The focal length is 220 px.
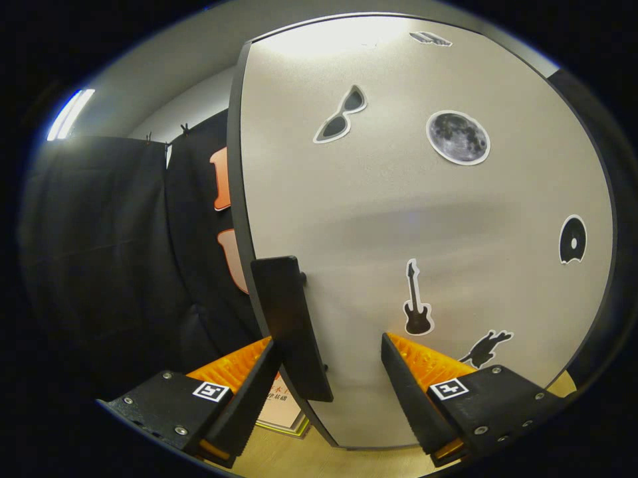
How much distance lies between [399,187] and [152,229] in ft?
4.27

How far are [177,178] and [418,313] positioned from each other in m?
1.37

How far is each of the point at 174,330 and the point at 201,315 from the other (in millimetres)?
205

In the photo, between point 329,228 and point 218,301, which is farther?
point 218,301

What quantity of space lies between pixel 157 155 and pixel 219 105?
1.774 ft

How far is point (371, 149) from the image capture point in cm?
13.4

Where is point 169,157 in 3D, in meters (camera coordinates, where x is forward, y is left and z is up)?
(1.066, 0.968, 0.611)

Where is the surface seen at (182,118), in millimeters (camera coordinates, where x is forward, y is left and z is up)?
(1128, 1029, 1041)

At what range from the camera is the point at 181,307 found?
97.9cm

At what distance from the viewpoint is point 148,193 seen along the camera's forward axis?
972 millimetres

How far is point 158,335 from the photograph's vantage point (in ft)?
2.66

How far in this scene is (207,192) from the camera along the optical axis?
976 millimetres

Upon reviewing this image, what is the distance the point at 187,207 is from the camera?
1029 millimetres

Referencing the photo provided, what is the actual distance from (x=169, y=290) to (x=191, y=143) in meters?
0.97

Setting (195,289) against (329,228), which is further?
(195,289)

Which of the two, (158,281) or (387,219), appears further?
(158,281)

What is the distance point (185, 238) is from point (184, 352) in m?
0.73

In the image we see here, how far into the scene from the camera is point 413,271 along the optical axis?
132 millimetres

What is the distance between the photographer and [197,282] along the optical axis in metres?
1.02

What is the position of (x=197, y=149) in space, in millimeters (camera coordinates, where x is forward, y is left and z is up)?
(1000, 694, 592)

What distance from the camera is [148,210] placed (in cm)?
96.2
